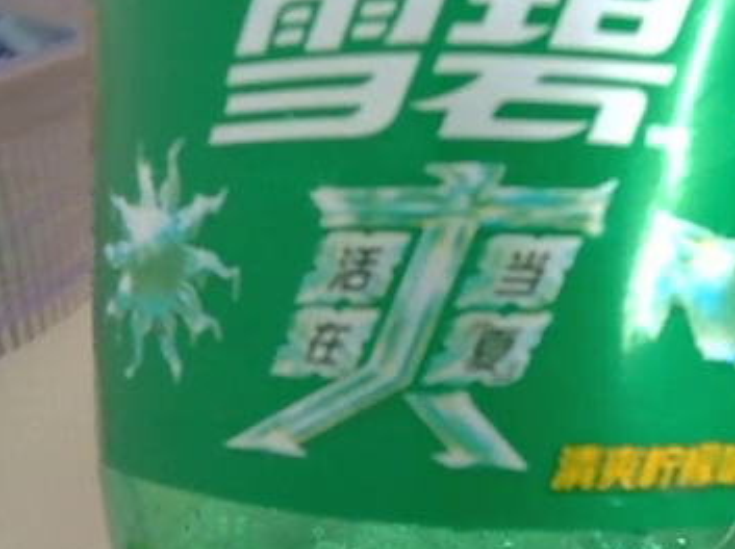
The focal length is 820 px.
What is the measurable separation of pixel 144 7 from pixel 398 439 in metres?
0.039

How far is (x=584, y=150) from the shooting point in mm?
54

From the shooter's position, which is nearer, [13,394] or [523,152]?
[523,152]

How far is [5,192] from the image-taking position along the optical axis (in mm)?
271

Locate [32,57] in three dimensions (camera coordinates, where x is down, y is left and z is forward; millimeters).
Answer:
(-64, 99, 260)

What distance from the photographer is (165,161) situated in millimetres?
65

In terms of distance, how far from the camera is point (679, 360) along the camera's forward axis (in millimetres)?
54

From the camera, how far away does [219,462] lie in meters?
0.061

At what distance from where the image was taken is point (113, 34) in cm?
7.1

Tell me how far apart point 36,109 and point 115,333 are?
8.52 inches

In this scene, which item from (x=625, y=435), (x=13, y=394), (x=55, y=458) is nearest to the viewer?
(x=625, y=435)

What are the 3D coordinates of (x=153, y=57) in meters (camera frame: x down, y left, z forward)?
(-0.016, 0.016, 0.066)

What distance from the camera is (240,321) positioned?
0.060m

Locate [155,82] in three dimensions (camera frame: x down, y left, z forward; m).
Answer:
(-0.015, 0.016, 0.066)

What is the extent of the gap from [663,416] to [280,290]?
28 mm

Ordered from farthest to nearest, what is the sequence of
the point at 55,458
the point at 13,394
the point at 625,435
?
the point at 55,458
the point at 13,394
the point at 625,435

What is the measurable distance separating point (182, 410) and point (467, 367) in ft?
0.075

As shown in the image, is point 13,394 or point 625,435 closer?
point 625,435

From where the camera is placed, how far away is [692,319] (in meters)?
0.054

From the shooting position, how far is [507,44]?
0.178 ft

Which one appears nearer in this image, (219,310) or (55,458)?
(219,310)
